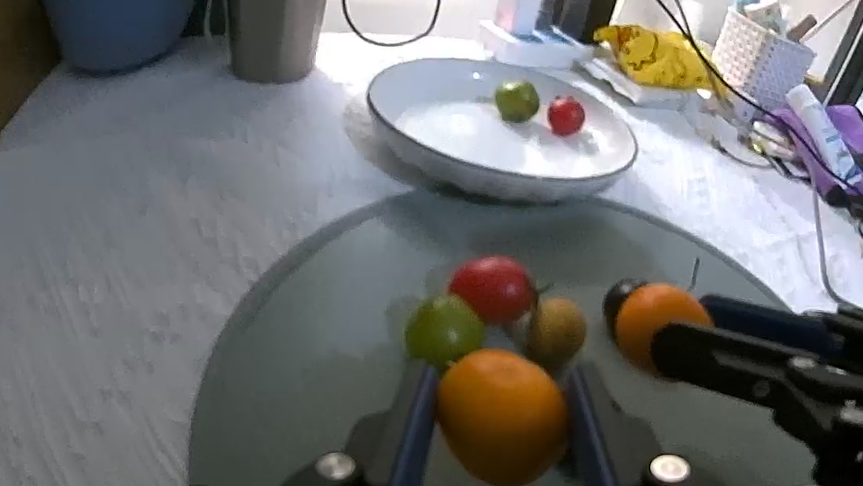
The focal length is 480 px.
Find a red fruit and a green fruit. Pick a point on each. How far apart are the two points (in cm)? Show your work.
Red fruit: pixel (494, 286), depth: about 18.5 cm
Green fruit: pixel (442, 332), depth: about 16.7 cm
Offset in the image plane: about 2.4 cm
Depth offset = 18.5 - 16.7 = 1.8 cm
Distance = sqrt(offset in the image plane^2 + depth offset^2) = sqrt(2.4^2 + 1.8^2) = 3.0 cm
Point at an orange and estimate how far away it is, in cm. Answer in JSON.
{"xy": [501, 416], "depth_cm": 10.7}
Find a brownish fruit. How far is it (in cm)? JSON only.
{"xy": [557, 332], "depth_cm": 18.4}
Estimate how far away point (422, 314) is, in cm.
16.9
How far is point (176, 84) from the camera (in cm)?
28.9
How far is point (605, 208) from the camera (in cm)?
29.3
